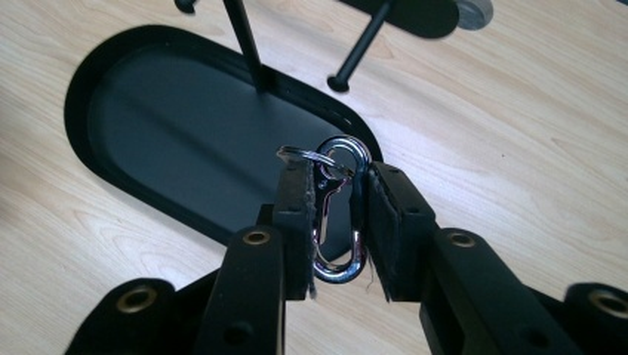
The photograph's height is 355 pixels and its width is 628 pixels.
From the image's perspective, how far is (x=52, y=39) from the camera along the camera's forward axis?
0.326 meters

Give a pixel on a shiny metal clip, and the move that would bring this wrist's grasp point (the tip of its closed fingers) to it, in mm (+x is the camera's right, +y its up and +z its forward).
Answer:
[338, 222], offset (14, -34, 178)

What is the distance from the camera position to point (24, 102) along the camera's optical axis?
1.030 ft

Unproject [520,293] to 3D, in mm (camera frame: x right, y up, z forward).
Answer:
(36, -21, 56)

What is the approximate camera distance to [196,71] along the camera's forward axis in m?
0.315

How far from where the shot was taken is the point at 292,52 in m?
0.324

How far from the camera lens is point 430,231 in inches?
2.98

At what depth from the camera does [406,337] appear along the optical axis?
274 mm

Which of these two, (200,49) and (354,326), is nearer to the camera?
(354,326)

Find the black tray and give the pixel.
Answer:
(148, 126)

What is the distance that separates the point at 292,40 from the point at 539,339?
0.327 meters

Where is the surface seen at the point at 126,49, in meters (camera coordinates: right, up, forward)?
(-0.181, 0.124, 0.310)

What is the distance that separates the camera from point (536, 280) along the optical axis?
283 millimetres

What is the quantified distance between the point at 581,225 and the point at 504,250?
7.7 cm

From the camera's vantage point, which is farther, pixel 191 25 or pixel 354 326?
pixel 191 25

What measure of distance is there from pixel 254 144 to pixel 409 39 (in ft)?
0.622

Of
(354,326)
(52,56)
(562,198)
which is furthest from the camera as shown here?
(52,56)

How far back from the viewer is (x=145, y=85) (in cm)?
31.3

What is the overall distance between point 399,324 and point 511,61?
278 mm
